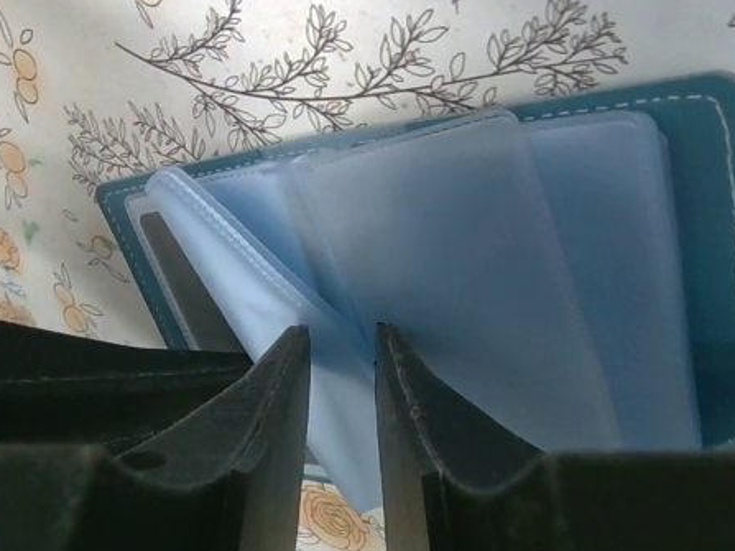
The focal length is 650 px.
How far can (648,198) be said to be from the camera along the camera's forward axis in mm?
114

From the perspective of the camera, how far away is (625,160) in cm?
11.4

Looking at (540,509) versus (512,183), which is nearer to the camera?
(540,509)

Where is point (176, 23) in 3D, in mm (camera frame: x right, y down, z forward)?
(-46, -60, 150)

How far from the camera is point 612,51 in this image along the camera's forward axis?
11.0 cm

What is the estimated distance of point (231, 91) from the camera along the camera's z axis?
0.152 meters

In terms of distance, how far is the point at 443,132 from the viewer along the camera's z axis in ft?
0.419

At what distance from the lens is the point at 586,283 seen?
0.415 feet

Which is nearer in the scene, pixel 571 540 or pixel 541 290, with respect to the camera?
pixel 571 540

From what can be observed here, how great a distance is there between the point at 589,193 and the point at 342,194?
0.053 m

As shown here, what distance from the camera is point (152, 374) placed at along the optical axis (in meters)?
0.149

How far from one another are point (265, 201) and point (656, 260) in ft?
0.280

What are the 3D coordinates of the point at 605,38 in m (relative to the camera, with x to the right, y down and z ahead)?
(0.041, -0.041, 0.110)

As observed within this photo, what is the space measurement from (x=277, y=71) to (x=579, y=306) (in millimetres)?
82

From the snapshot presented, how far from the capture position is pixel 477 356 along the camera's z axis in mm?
143

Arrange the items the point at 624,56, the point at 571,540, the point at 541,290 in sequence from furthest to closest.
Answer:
the point at 541,290 > the point at 624,56 > the point at 571,540

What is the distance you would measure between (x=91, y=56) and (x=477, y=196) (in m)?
0.112

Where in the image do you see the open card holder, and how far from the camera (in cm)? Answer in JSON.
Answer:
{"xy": [717, 166], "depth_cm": 10.9}
